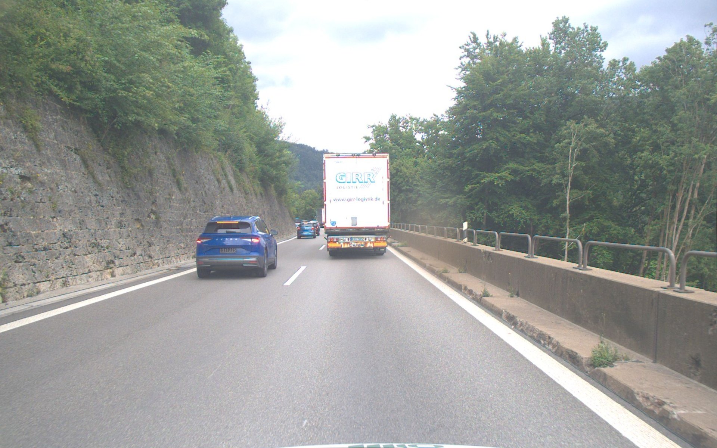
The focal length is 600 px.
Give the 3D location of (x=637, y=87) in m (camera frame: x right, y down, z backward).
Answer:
(23.17, -10.70, -51.10)

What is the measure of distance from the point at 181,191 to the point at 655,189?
40945 millimetres

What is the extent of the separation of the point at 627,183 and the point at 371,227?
135ft

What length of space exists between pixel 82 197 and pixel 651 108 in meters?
45.1

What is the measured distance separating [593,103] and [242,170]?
98.3 ft

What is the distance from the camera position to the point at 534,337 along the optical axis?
312 inches

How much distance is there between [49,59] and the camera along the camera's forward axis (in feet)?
45.2

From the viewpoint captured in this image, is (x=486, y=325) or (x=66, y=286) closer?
(x=486, y=325)

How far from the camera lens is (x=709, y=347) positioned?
17.4 feet

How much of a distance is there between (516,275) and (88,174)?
1116cm

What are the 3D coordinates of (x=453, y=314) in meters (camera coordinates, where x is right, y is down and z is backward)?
(1.44, 1.46, -9.77)

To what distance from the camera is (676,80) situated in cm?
4591

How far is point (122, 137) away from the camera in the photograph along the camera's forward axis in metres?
19.2

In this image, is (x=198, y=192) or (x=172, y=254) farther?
(x=198, y=192)

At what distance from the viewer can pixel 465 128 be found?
5488 centimetres

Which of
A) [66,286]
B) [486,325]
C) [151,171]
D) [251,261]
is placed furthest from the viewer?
[151,171]

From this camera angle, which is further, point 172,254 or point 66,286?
point 172,254

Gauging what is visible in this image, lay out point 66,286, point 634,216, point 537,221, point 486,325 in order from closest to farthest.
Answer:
point 486,325
point 66,286
point 537,221
point 634,216

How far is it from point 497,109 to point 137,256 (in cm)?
4201

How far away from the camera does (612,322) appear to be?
7230mm

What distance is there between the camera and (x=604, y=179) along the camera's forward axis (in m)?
58.3

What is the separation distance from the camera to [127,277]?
1628cm

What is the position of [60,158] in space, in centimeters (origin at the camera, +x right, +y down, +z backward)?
(-734, -142, -1457)
